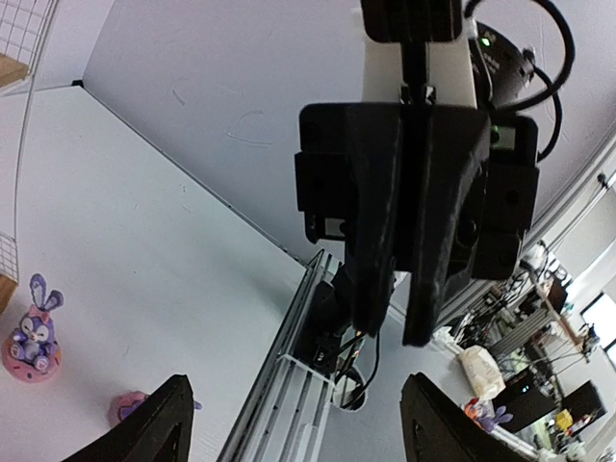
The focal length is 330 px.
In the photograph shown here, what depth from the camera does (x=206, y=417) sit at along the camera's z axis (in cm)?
31.5

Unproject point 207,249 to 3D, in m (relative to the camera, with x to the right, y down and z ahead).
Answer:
(-0.150, 0.039, 0.524)

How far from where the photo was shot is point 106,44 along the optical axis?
618 mm

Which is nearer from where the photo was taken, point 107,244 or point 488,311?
point 107,244

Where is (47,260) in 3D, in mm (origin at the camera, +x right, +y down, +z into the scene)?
(-310, 42, 322)

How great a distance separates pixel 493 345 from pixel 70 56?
327.4 centimetres

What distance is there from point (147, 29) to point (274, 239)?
55.6 cm

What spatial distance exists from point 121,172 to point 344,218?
523 millimetres

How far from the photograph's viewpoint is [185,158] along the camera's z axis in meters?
0.67

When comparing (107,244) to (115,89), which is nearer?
(107,244)

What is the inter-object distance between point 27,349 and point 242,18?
2.060 ft

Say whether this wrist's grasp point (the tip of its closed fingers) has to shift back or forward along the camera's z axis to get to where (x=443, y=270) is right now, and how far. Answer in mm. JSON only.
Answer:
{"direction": "back", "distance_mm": 36}

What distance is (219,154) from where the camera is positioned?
0.66 meters

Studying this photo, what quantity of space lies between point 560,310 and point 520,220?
2.96 metres

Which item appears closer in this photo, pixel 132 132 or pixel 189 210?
pixel 189 210

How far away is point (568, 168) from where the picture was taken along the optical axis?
1.600 ft

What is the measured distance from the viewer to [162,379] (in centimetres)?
31.8

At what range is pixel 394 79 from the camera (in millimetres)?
115

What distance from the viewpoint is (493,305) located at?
221.1 cm

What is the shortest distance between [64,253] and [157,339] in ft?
0.54

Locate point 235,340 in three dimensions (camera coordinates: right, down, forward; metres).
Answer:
(-0.087, 0.156, 0.426)

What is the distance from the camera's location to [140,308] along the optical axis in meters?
0.37

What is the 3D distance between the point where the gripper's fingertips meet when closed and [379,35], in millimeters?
119

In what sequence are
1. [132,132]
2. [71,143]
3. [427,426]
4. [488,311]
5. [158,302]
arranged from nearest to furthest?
[427,426]
[158,302]
[71,143]
[132,132]
[488,311]

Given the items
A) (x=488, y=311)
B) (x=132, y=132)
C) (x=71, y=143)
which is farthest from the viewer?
(x=488, y=311)

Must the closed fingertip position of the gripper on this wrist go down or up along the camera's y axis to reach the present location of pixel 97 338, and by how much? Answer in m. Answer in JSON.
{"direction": "down", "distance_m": 0.072}

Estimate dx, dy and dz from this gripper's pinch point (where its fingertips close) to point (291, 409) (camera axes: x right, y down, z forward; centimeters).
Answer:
(-0.9, 18.2, 28.1)
